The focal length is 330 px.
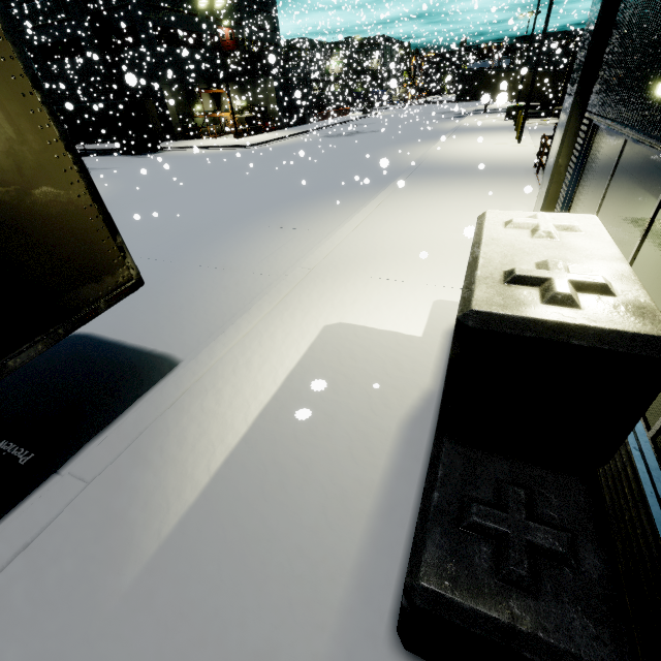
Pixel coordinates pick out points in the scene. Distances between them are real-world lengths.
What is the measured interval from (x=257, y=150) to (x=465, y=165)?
59.3 feet

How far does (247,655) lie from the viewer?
2.16m

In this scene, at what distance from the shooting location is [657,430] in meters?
2.11

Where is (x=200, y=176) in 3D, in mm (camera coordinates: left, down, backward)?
(7268, -8658, -18531)

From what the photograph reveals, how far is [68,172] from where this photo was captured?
3238mm

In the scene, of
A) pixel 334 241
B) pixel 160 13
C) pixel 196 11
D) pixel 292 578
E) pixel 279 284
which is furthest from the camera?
pixel 196 11

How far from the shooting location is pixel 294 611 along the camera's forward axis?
2.33 metres

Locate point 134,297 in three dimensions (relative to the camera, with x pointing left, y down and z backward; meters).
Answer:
(4.14, -0.69, -7.00)

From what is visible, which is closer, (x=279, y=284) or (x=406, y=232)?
(x=279, y=284)

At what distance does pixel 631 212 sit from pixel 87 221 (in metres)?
5.43

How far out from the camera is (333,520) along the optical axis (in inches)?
111

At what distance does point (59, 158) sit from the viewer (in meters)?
3.15

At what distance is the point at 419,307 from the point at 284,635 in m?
4.43

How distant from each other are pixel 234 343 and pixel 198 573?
2951 mm

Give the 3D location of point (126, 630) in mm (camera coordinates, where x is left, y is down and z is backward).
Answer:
(1425, 2096, -2309)

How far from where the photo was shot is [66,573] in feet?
8.61

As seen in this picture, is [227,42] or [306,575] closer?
[306,575]

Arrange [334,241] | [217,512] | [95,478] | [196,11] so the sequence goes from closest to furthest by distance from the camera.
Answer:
1. [217,512]
2. [95,478]
3. [334,241]
4. [196,11]

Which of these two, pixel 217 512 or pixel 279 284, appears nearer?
pixel 217 512

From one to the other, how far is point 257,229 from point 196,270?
114 inches

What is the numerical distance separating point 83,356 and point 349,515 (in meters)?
5.09

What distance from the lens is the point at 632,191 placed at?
3.20 m

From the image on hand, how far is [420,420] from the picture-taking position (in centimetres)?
359
